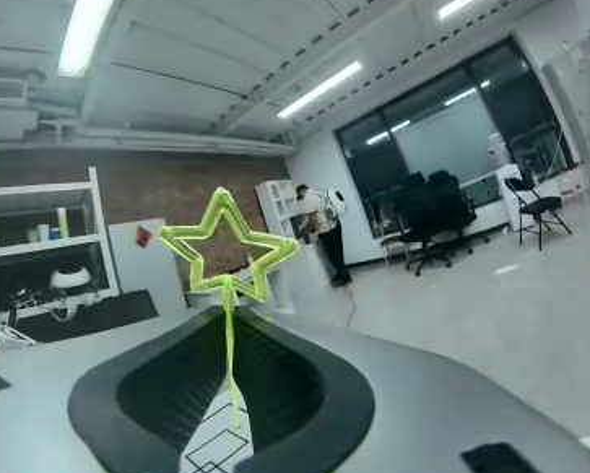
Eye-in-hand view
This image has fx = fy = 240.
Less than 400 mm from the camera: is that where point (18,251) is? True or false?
false
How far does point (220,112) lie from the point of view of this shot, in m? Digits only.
3.015
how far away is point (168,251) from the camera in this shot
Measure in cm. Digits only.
199.6
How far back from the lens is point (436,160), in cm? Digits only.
391.7
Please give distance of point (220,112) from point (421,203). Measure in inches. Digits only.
123.6
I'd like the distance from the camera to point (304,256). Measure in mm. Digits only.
3636
